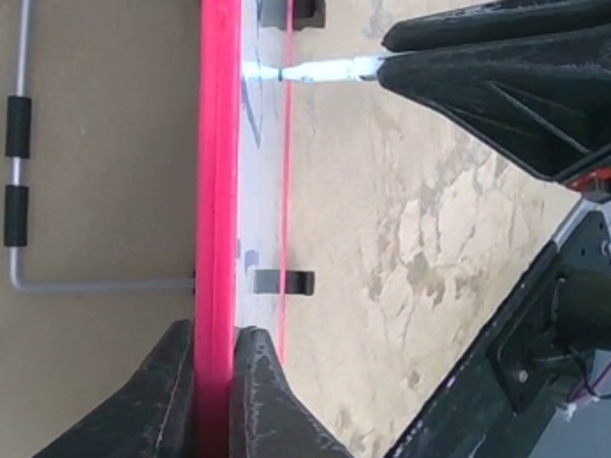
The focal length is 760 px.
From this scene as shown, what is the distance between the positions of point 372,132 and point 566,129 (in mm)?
220

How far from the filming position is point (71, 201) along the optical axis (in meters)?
0.343

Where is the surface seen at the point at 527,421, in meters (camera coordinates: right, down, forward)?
(0.180, 0.157, 0.630)

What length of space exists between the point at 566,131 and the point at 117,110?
7.95 inches

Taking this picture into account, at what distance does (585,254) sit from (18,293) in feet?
1.711

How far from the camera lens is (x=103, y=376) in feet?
1.180

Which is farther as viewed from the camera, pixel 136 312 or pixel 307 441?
pixel 136 312

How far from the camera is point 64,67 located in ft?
1.106

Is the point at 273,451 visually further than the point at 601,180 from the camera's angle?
No

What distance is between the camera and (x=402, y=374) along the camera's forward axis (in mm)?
523

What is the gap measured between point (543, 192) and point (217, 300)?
57.2 cm

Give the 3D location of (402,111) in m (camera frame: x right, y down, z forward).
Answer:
(0.064, -0.078, 0.508)

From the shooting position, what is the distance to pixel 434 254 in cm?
54.2

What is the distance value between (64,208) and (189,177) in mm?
72

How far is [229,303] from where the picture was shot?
0.373 ft

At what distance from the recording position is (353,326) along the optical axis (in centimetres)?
48.5

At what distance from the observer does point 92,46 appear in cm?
34.6

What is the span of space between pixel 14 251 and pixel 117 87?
0.300 ft

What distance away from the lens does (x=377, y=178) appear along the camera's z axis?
49.4cm

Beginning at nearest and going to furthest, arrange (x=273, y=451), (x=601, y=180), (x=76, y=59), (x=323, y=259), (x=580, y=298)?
(x=273, y=451) < (x=601, y=180) < (x=76, y=59) < (x=323, y=259) < (x=580, y=298)

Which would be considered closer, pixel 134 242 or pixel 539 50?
pixel 539 50

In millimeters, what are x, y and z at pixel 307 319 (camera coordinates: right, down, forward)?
(0, 54, 455)

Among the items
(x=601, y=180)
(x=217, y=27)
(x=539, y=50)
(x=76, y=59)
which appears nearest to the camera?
(x=217, y=27)
